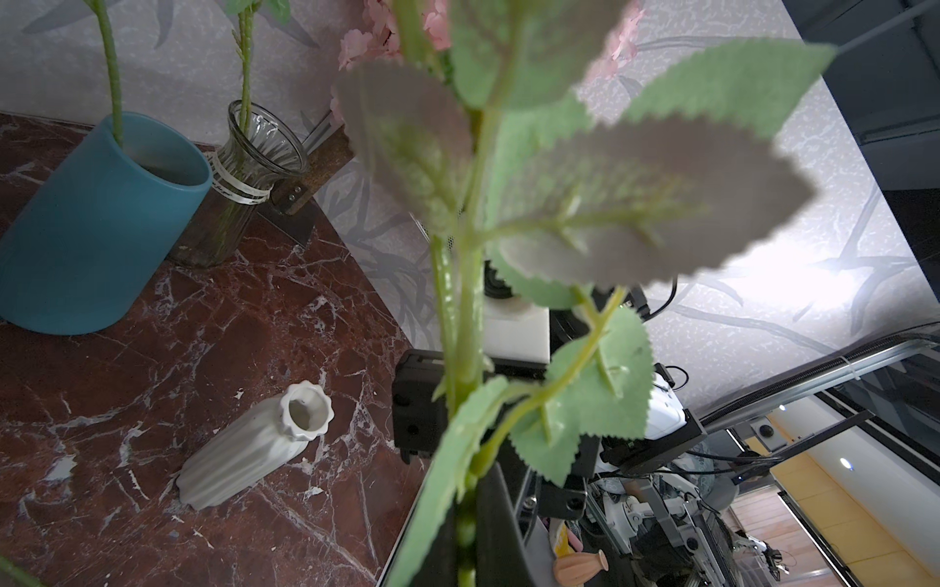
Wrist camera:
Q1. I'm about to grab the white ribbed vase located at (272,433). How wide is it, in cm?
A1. I'd say 5.6 centimeters.

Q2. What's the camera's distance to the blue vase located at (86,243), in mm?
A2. The camera is 265 millimeters from the blue vase located at (86,243).

